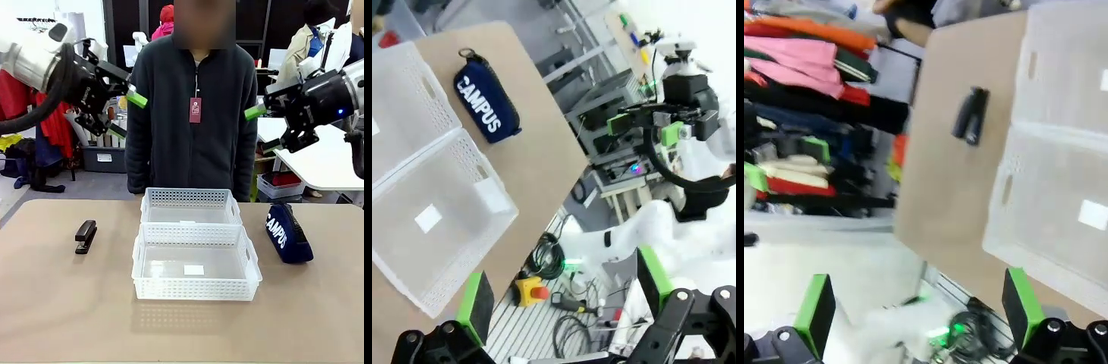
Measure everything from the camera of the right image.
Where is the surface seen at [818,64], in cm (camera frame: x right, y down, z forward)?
(-53.7, -59.2, 149.0)

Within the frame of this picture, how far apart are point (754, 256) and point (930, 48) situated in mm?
1400

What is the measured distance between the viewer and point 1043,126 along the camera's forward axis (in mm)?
461

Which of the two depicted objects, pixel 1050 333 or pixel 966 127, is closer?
pixel 1050 333

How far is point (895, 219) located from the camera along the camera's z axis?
925mm

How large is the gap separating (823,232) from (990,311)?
1410 millimetres

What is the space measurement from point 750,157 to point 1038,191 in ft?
1.478

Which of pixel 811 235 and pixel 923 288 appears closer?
pixel 923 288

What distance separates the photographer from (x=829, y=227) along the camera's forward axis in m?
2.040

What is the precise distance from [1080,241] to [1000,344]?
0.414 metres

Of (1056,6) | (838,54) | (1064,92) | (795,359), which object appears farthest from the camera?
(838,54)

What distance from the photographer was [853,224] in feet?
7.275

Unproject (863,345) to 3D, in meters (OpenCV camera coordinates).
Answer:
(-0.146, 0.386, 0.684)

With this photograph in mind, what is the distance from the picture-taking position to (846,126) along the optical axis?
1784 millimetres

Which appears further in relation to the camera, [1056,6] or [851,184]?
[851,184]

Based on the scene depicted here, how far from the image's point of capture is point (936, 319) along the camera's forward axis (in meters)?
0.848

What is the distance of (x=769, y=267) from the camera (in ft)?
5.242

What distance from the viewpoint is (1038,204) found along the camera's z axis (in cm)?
53.7

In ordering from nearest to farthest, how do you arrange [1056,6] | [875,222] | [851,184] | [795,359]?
[795,359] → [1056,6] → [875,222] → [851,184]

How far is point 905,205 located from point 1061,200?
1.572ft

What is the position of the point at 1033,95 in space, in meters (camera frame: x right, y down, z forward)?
(0.181, -0.145, 0.510)

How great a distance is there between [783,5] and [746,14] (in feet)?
3.906

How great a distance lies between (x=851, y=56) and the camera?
1627 millimetres
